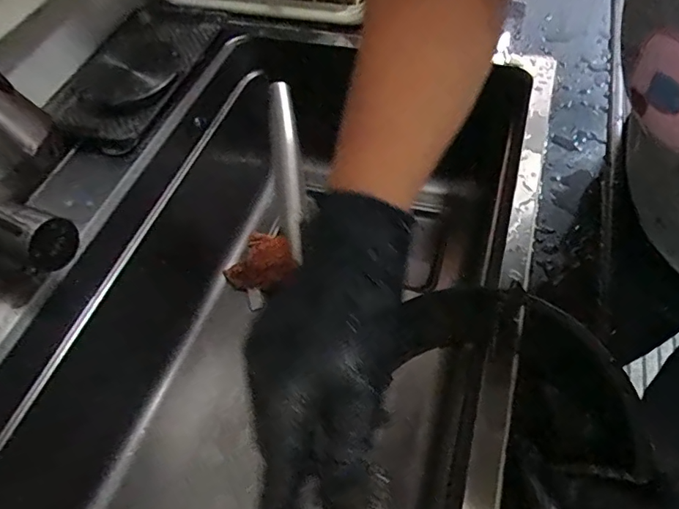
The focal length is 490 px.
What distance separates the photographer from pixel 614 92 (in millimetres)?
480

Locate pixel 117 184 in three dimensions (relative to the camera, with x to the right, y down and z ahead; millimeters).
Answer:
(-215, -68, 498)

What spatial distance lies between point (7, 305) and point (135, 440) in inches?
7.74

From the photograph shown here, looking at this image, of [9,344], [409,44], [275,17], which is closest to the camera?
[409,44]

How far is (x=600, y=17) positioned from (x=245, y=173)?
518 mm

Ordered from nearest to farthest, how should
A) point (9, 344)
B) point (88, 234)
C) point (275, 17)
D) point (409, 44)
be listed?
point (409, 44), point (9, 344), point (88, 234), point (275, 17)

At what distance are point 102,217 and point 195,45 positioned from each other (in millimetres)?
242

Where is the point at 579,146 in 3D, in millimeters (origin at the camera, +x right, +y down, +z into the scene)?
(229, -104, 453)

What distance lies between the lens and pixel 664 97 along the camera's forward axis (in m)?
0.211

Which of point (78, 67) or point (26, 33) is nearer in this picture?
point (26, 33)

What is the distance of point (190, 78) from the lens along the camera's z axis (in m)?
0.557

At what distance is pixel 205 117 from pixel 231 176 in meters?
0.168

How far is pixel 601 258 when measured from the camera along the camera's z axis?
1.250 ft

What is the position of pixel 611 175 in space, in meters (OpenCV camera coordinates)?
(0.245, -0.071, 0.424)

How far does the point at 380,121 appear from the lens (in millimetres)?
267

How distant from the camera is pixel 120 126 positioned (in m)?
0.518

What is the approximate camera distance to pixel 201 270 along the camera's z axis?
79.9 centimetres

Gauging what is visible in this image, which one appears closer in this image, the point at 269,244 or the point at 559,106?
the point at 559,106

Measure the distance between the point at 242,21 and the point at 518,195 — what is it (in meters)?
0.416

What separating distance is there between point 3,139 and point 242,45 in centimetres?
49.3

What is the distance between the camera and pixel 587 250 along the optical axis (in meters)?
0.386

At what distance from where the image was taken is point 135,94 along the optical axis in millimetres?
529

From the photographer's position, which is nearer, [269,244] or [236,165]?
[269,244]
